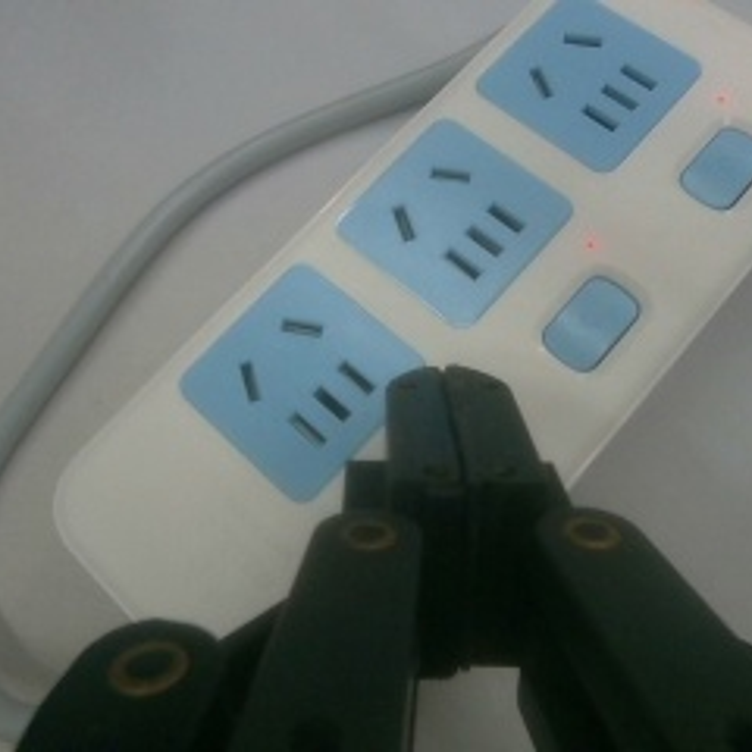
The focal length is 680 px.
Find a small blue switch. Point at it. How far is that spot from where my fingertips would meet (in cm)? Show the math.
Where the fingertips would meet: at (435, 415), depth ~ 11.2 cm
Small blue switch: at (731, 164), depth ~ 13.0 cm
Forward = object depth - fingertip depth = 13.0 - 11.2 = 1.8 cm
Right of the fingertips ~ 5.9 cm
Down from the fingertips ~ -4.7 cm
Total distance = sqrt(forward**2 + right**2 + down**2) = sqrt(1.8**2 + 5.9**2 + (-4.7)**2) = 7.8 cm
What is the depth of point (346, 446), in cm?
12.0
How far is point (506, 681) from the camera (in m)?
0.13
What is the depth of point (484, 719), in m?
0.13
